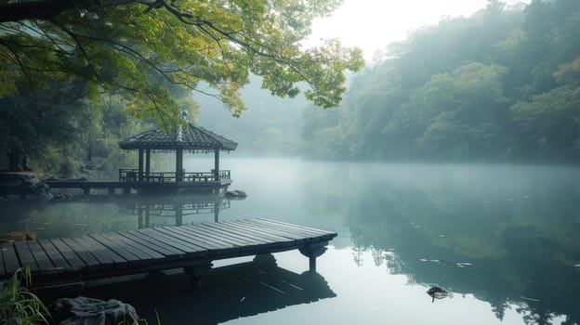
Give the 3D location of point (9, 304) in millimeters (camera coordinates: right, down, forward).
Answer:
(-2033, 1028, 3102)

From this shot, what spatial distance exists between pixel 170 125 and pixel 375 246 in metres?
5.29

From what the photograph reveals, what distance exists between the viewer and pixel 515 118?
33000 mm

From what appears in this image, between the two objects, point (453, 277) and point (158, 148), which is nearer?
point (453, 277)

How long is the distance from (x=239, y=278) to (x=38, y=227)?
275 inches

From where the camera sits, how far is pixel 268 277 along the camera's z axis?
6.88 metres

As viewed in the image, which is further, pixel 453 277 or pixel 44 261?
pixel 453 277

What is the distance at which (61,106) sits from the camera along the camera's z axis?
62.6 ft

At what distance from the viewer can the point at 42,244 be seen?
5828 millimetres

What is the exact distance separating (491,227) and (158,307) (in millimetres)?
9693

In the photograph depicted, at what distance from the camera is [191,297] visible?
18.9ft

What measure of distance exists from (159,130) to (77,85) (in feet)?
12.9

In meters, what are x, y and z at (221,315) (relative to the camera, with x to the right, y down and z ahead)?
(-0.84, 1.88, 5.25)

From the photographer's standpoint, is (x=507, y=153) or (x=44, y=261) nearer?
(x=44, y=261)

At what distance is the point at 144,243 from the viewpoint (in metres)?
6.14

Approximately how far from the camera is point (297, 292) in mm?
6234

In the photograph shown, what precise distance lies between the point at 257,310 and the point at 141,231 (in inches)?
109

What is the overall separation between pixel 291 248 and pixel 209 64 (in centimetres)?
461

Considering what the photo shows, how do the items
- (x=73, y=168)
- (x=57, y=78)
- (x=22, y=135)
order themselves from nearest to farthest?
(x=57, y=78) < (x=22, y=135) < (x=73, y=168)

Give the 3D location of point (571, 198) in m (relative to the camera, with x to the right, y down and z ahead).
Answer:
(11.53, 1.47, 17.53)

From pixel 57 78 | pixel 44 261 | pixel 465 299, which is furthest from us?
pixel 57 78

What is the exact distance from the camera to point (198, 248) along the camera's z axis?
5.78m

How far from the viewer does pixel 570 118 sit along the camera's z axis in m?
29.5
